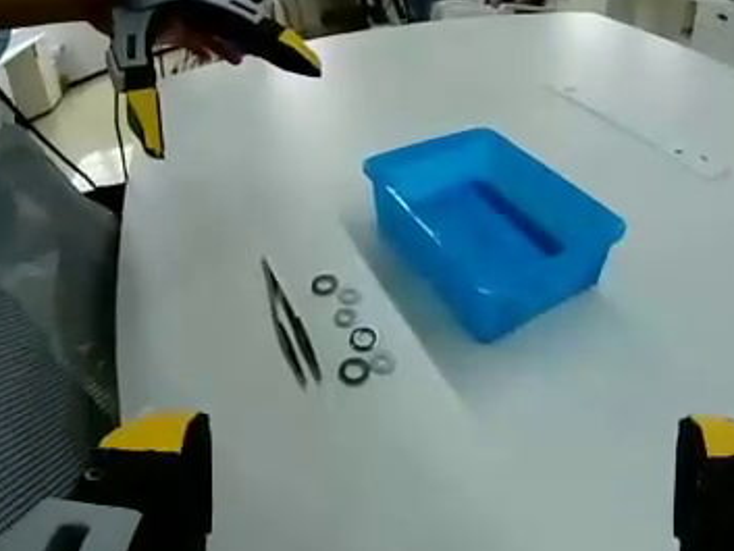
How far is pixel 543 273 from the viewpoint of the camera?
232mm

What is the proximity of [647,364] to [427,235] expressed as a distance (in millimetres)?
164

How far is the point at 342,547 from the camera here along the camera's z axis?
18.6cm

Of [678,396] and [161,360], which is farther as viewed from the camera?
[161,360]

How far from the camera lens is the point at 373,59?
689mm

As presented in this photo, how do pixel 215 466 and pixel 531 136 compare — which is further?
pixel 531 136

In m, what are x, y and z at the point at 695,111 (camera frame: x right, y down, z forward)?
(0.483, -0.238, 0.486)

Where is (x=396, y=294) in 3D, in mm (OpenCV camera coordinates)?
(20, 13, 301)

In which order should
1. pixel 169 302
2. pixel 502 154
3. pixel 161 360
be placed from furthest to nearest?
pixel 502 154 → pixel 169 302 → pixel 161 360

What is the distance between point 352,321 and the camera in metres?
0.289

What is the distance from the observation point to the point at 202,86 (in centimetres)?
67.9

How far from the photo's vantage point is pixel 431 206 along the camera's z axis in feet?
1.190

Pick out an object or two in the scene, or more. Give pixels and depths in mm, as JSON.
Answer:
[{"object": "container", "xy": [495, 229], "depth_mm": 334}]

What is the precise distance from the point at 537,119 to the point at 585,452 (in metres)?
0.408

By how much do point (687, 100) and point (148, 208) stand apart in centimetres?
75.8

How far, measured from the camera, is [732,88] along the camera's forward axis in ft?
1.849

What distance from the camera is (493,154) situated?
0.358 meters
